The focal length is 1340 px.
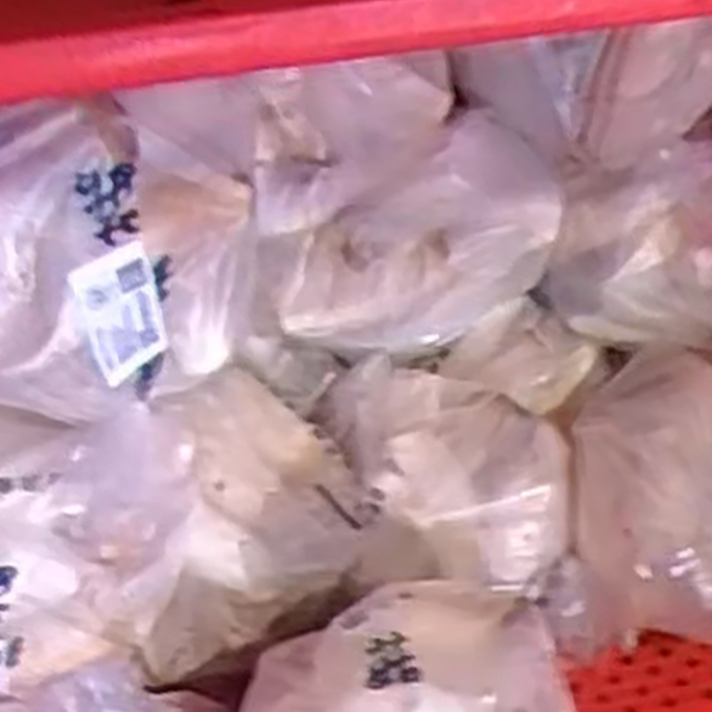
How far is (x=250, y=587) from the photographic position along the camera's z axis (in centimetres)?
60.4

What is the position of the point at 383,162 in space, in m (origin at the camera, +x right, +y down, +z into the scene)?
(0.012, -0.088, 0.608)

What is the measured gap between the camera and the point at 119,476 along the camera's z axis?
1.665ft

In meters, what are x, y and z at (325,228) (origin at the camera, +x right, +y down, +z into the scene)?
(-0.014, -0.059, 0.621)

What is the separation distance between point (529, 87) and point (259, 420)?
0.649ft

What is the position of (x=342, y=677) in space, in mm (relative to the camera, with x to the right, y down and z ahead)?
(-6, 133, 555)

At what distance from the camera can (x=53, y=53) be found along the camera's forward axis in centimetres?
34.0

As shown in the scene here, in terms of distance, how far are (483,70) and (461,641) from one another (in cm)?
25.6

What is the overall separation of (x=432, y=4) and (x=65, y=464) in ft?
0.80

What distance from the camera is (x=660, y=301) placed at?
0.67m

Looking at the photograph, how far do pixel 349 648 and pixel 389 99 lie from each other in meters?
0.24

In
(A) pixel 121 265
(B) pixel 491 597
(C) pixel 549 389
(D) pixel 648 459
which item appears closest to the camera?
(A) pixel 121 265

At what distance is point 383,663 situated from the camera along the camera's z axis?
0.55m

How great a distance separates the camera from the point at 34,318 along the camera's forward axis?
47.1 centimetres

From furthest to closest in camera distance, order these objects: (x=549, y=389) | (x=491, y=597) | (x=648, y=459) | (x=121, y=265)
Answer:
(x=549, y=389) > (x=648, y=459) > (x=491, y=597) > (x=121, y=265)

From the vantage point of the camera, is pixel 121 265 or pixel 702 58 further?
pixel 702 58

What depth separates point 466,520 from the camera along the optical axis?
0.62 metres

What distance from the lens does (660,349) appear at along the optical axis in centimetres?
67.0

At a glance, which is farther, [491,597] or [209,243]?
[491,597]

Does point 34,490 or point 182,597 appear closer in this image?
point 34,490

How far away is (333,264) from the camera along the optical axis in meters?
0.64

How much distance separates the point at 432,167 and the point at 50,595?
9.91 inches

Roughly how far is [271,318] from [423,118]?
0.12 m
